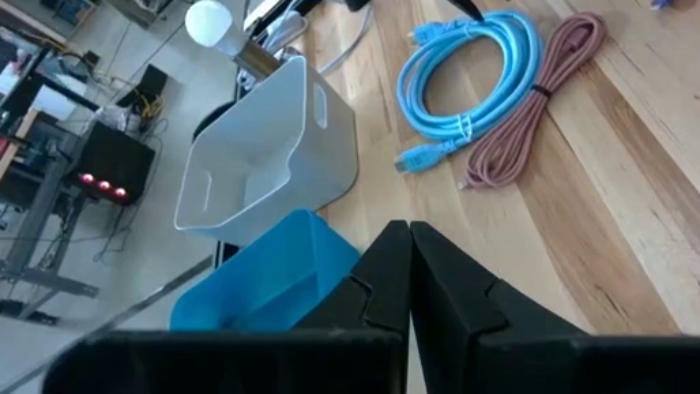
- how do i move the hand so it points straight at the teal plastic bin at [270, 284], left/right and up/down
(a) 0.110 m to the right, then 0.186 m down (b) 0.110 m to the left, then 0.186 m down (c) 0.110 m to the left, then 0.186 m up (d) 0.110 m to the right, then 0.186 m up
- (b) 0.110 m to the left, then 0.186 m down
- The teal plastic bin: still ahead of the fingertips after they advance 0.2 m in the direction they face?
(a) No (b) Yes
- (b) Yes
